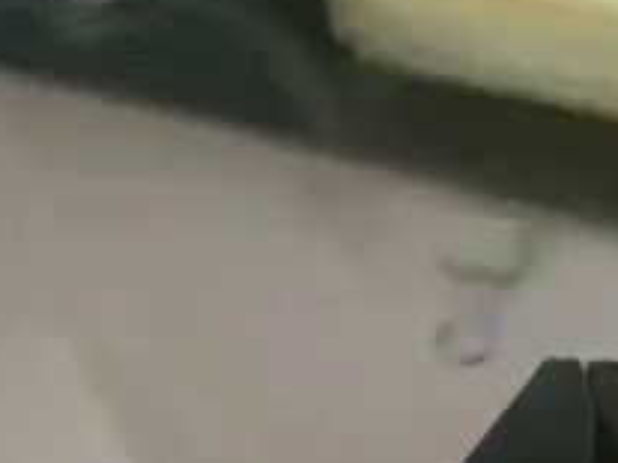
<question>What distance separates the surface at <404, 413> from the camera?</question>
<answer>Maybe 158 millimeters.</answer>
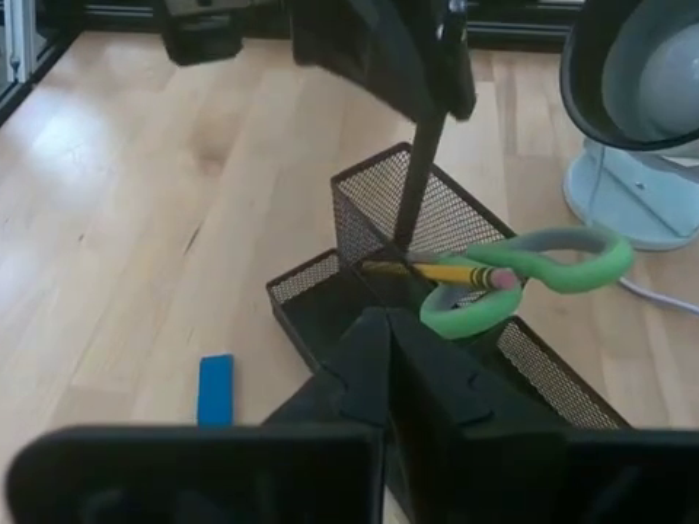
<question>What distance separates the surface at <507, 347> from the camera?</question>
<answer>Maybe 287 millimeters.</answer>
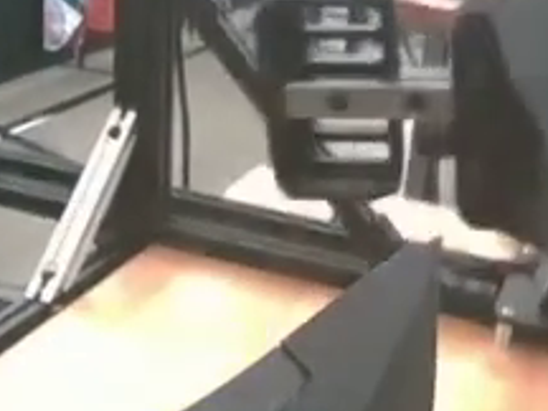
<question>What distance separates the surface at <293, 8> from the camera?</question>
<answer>Maybe 211 millimeters.</answer>
